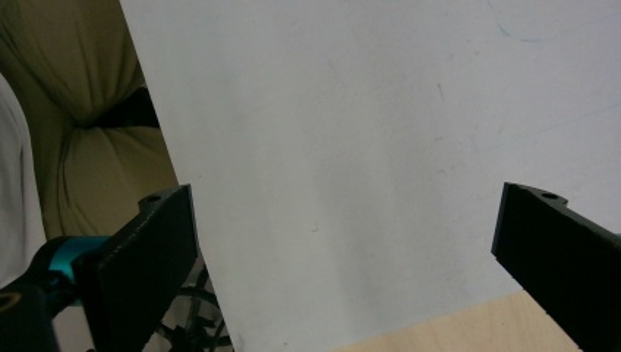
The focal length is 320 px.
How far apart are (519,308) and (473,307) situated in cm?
4.3

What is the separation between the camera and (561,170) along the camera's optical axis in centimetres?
26.9

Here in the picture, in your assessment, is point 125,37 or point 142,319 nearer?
point 142,319

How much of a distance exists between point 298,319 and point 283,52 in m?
0.231

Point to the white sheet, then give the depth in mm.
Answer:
(366,147), 273 mm

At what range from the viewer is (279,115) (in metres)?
0.275

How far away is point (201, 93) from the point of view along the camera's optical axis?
27.6cm

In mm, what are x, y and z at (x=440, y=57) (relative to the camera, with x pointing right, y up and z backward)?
(111, 100, -270)

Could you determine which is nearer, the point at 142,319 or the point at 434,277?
the point at 142,319

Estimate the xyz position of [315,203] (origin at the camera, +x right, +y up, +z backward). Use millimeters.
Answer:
(5, -24, -275)

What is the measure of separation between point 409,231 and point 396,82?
12.7cm

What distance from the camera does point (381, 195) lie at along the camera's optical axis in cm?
27.3

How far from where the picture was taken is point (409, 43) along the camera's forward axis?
271 millimetres

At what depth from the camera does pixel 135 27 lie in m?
0.278

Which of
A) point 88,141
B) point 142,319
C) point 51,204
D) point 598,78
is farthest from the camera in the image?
point 88,141

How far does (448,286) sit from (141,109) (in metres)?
0.503

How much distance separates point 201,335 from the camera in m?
0.874

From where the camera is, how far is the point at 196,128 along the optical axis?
276mm
